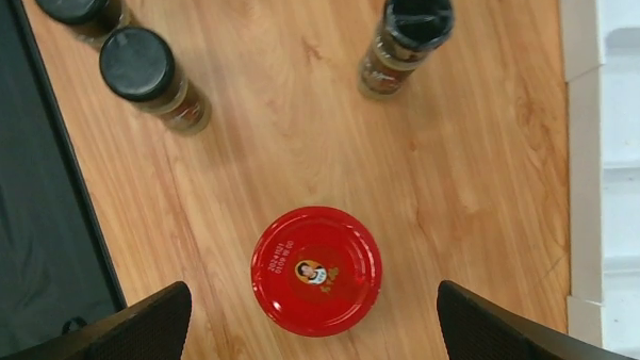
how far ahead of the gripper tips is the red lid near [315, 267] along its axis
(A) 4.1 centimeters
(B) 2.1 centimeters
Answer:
A
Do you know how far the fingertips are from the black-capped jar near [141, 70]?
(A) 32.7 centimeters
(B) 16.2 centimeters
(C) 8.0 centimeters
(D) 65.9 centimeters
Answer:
B
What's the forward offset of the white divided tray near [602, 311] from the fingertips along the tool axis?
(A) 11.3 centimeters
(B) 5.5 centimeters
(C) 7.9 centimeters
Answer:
C
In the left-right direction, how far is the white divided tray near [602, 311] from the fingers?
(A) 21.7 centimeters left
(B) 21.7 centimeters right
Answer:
B
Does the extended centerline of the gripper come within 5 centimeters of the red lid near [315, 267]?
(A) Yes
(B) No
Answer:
A
